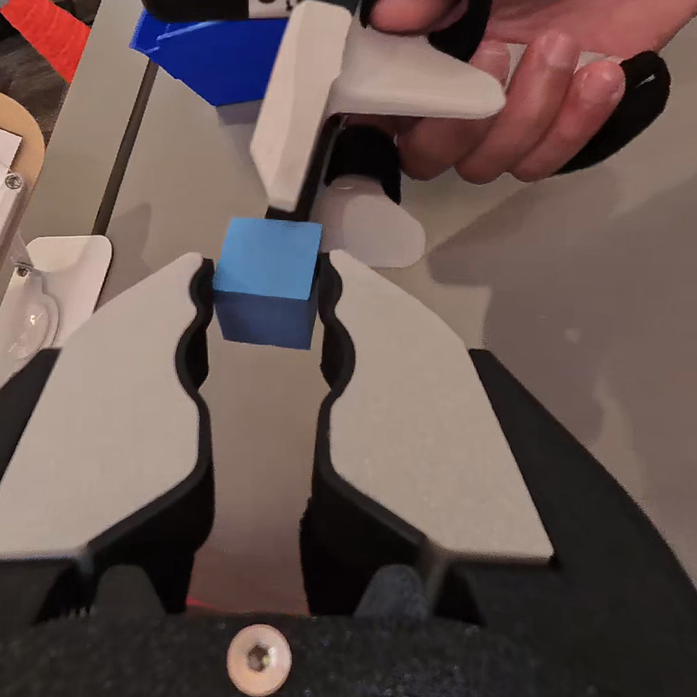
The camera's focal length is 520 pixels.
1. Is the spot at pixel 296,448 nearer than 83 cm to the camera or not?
yep
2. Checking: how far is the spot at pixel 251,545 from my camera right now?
35.4 cm
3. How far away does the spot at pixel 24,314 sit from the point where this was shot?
51.7 cm
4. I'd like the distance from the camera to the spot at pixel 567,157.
19.1 cm
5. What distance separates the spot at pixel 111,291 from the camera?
48.2 cm
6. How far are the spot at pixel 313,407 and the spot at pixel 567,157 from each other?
22.6 cm
